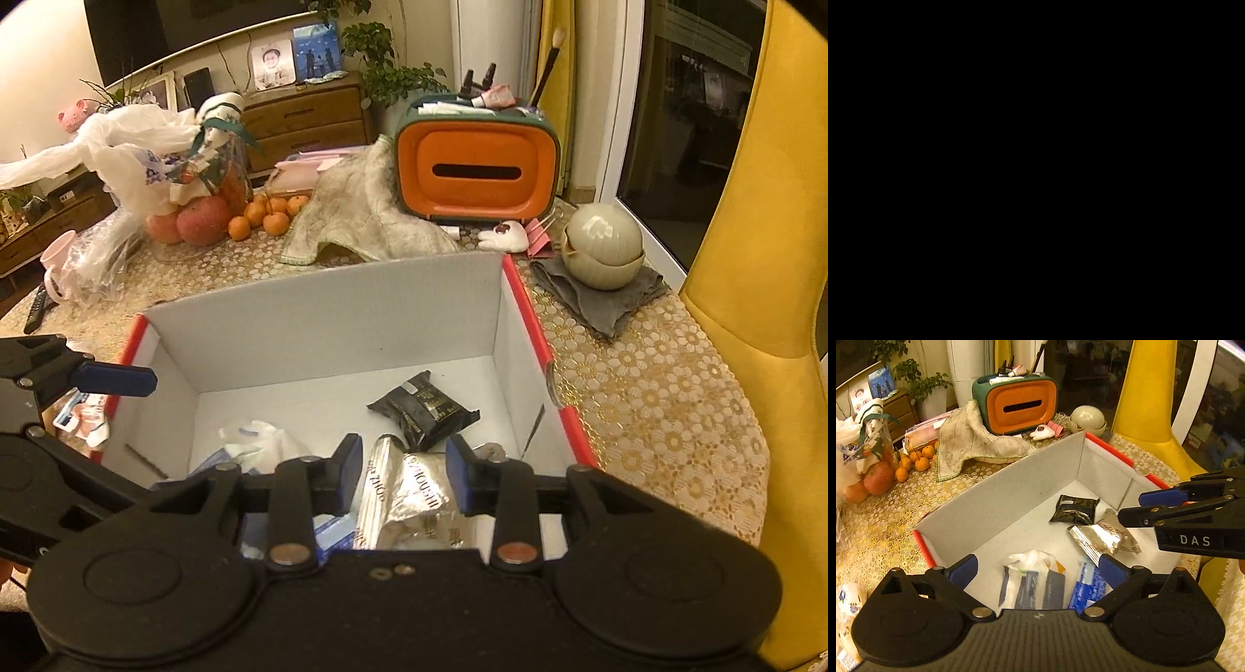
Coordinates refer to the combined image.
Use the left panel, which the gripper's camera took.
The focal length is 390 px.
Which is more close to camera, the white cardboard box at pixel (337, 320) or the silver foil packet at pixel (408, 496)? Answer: The silver foil packet, it seems.
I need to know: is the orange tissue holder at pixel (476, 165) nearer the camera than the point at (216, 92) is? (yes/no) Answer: Yes.
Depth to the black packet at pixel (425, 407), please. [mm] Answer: Roughly 264 millimetres.
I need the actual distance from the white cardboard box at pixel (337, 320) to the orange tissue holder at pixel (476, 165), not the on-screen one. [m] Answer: About 0.253 metres, straight-line.
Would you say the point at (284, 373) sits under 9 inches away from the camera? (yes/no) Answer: No.
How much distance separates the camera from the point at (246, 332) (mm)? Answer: Its depth is about 272 millimetres.
